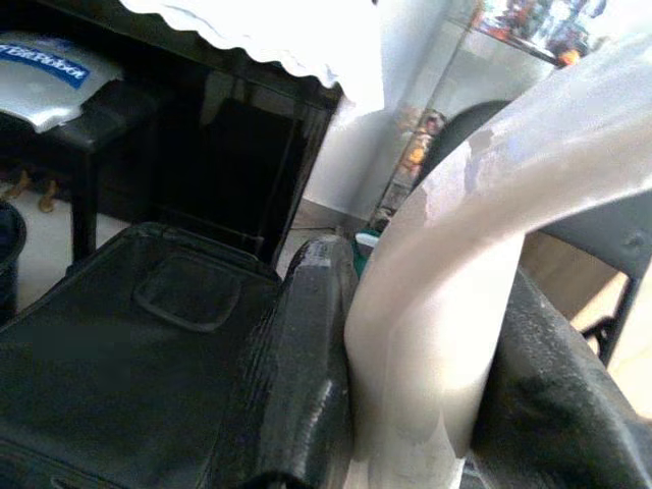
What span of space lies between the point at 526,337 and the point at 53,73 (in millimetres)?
789

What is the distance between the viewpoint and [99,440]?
20.18 inches

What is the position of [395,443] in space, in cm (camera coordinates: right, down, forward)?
(1.1, 3.1, 6.3)

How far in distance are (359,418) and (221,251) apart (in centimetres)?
85.5

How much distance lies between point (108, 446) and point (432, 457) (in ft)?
1.888

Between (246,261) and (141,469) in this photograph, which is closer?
(141,469)

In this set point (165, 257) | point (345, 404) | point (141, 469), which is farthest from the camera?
point (165, 257)

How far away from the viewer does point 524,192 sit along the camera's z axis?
0.197 feet

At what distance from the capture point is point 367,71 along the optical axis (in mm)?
597

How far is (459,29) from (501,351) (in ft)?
3.446

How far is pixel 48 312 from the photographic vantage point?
0.619 meters

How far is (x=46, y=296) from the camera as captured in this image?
2.104ft

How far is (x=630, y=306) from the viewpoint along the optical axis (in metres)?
0.665

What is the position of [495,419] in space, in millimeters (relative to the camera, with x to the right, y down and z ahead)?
(25, 26, 61)

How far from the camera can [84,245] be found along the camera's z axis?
0.814m

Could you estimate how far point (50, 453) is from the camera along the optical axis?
0.487 m

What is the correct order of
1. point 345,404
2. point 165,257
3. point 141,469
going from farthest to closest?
point 165,257 → point 141,469 → point 345,404

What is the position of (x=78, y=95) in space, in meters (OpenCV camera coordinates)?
(-0.394, -0.236, 0.658)

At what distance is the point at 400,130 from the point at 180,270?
26.88 inches

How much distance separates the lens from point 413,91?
1110 millimetres

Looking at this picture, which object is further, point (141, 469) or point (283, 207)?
point (283, 207)

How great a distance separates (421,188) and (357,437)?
0.133 ft

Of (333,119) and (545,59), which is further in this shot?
(545,59)
